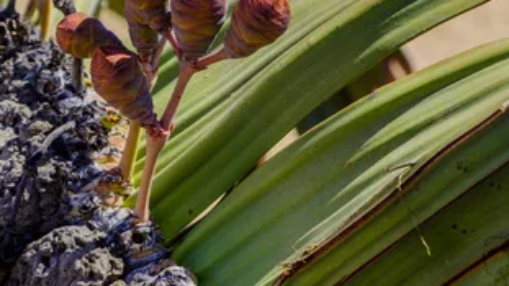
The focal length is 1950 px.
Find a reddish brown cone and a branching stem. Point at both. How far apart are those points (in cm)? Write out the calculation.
Reddish brown cone: pixel (197, 12), depth ≈ 65.5 cm
Branching stem: pixel (161, 141), depth ≈ 69.3 cm
Difference in the image plane ≈ 4.7 cm
Depth difference = 69.3 - 65.5 = 3.8 cm
Straight-line distance = √(difference in the image plane² + depth difference²) = √(4.7² + 3.8²) = 6.0 cm
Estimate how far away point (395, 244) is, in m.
0.692
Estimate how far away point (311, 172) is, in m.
0.738
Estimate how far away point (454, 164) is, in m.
0.677
